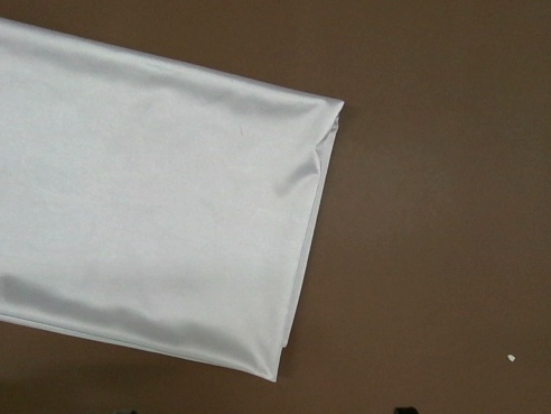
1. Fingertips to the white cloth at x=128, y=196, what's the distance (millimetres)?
roughly 433 millimetres
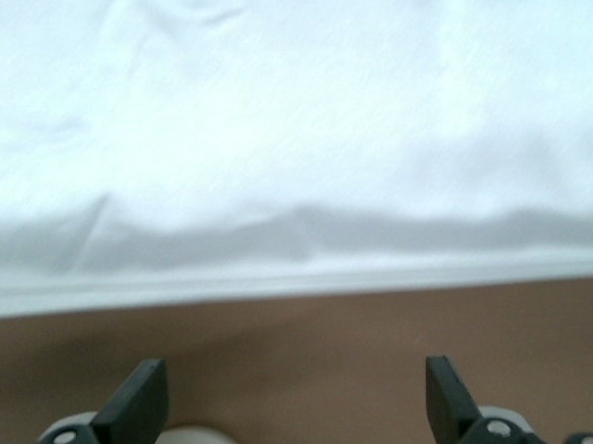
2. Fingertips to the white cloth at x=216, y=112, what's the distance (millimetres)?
roughly 167 millimetres
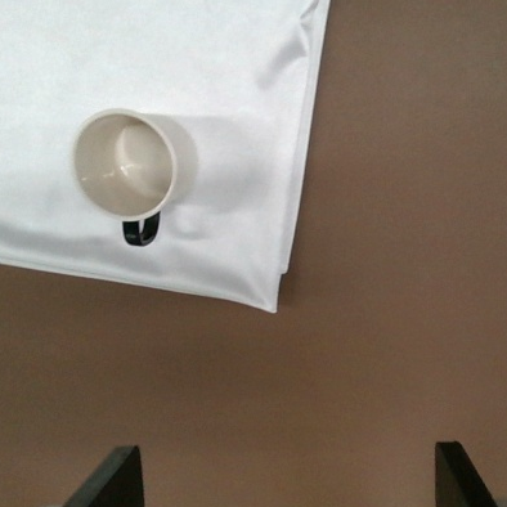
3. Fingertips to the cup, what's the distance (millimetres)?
roughly 428 millimetres
